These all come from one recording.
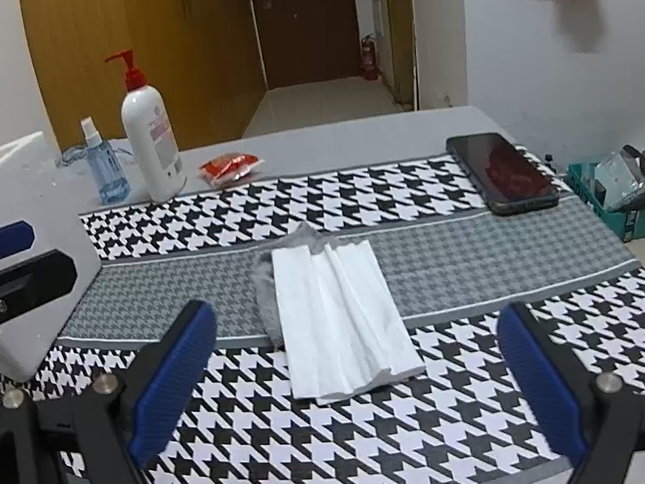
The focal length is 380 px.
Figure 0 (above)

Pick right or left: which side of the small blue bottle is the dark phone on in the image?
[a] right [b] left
a
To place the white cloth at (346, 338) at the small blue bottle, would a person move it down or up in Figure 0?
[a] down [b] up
b
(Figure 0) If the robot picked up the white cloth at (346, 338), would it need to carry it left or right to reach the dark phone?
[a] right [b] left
a
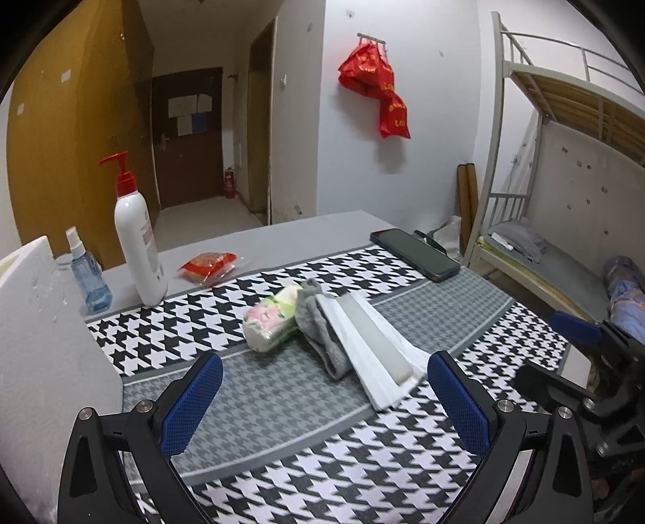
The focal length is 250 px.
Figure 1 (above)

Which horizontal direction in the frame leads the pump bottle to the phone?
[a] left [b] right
b
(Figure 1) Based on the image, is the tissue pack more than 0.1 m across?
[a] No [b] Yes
a
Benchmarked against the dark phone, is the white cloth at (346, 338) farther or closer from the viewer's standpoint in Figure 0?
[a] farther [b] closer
b
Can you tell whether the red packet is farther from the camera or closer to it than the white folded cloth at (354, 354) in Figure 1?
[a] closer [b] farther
b
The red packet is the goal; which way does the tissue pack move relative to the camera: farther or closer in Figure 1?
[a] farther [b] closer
a
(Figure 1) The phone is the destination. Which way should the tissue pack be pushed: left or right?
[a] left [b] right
b
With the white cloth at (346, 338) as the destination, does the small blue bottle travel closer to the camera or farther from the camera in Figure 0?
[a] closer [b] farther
a
